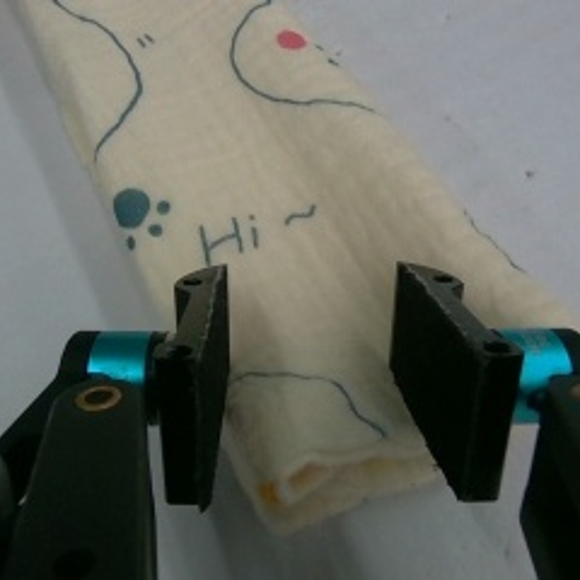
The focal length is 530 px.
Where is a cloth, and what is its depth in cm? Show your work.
Location: (257, 172)
Edges: (146, 280), (409, 147)
Apparent span = √((409 - 146)² + (280 - 147)²) = 295 px
Physical span ≈ 6.3 cm
Depth = focal length · physical span / apparent span = 530 · 6.3 / 295 = 11.3 cm
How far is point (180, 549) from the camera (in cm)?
10.4
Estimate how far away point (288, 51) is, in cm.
13.7
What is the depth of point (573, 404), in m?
0.06
